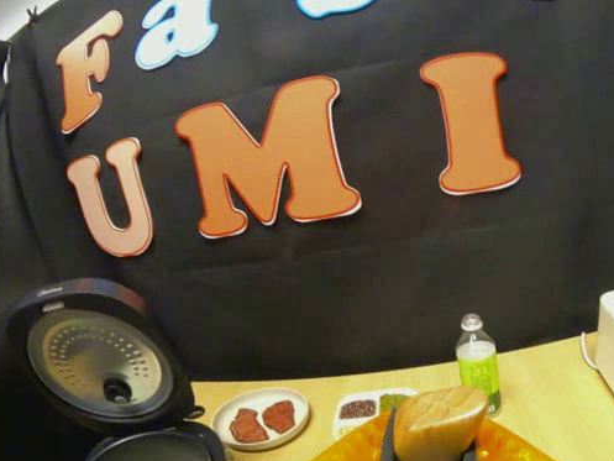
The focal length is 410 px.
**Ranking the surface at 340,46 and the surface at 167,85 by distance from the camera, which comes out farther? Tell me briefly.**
The surface at 167,85 is farther.

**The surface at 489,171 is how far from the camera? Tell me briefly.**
Somewhere near 67.5 cm.

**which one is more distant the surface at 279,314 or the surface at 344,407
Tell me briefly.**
The surface at 279,314.

